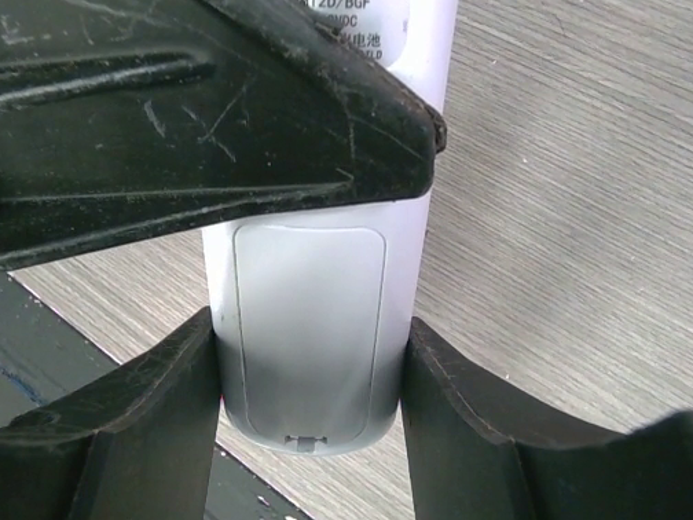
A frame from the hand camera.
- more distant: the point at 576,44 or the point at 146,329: The point at 146,329.
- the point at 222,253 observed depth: 10.5 centimetres.
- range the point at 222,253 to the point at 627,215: 22.7 centimetres.
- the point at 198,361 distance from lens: 10.7 centimetres.
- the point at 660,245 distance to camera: 26.1 centimetres.
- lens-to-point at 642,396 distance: 26.5 centimetres.
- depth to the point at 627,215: 26.5 centimetres.
